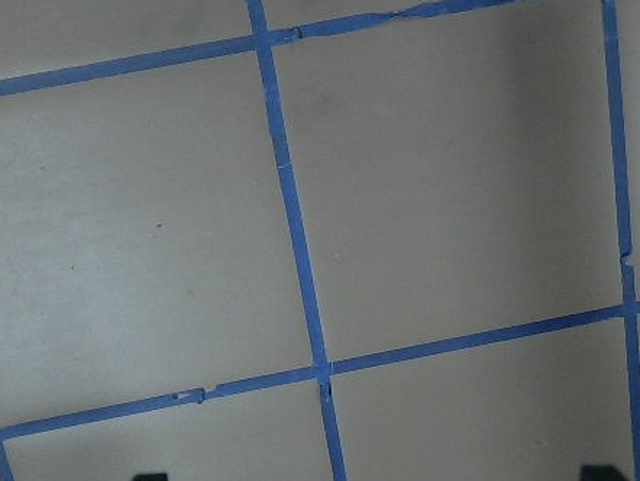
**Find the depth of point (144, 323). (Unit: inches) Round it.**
~19 in

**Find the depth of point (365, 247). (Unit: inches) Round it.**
~19 in

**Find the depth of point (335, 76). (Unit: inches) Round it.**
~18 in

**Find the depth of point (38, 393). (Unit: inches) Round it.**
~19 in

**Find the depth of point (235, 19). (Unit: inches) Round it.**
~17 in

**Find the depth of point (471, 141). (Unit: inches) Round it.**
~19 in

